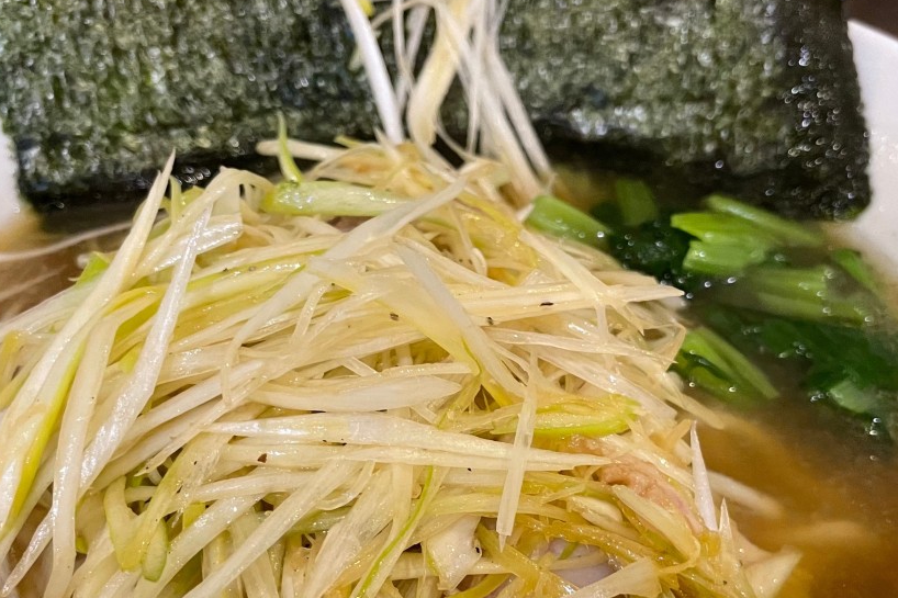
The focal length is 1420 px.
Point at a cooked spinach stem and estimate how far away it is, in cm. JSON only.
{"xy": [767, 222], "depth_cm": 32.1}
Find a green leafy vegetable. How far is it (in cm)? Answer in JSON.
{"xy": [567, 222], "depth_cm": 31.5}
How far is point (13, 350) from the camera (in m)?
0.27
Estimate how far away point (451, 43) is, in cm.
32.1
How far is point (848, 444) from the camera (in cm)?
28.9
